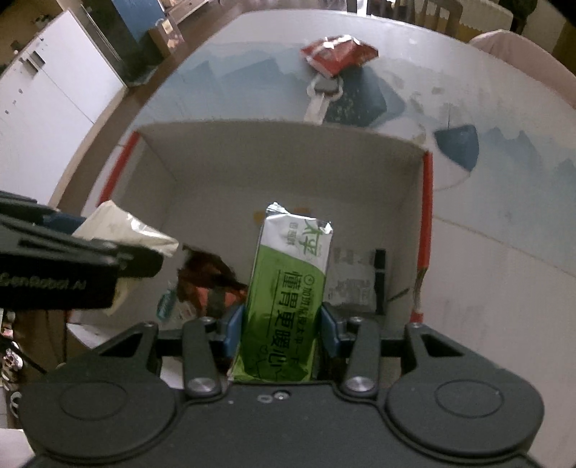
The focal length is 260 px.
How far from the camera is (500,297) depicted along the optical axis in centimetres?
22.6

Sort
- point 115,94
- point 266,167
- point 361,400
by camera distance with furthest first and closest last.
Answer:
point 115,94
point 266,167
point 361,400

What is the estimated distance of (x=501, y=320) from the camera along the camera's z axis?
21.8 centimetres

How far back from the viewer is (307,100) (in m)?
0.344

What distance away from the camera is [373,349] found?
0.073 meters

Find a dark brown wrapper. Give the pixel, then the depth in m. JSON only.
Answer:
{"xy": [205, 274], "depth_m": 0.251}

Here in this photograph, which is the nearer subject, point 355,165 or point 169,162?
point 355,165

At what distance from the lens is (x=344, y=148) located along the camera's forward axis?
0.201 m

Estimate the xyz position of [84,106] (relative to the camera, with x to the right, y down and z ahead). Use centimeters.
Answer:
(-143.5, -100.2, 134.7)

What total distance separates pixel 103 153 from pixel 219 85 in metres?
1.606

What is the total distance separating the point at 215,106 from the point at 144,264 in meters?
0.329

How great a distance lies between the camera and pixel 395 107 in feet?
1.052

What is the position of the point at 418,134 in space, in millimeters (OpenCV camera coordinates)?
(180, -146, 302)

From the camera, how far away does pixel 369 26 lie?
1.311 feet

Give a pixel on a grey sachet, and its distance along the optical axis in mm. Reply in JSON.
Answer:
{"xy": [353, 284], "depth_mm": 257}

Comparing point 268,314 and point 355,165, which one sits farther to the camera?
point 355,165

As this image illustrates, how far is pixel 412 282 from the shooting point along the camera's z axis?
0.166 metres

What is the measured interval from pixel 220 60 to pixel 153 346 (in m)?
0.521

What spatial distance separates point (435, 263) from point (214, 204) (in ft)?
0.844
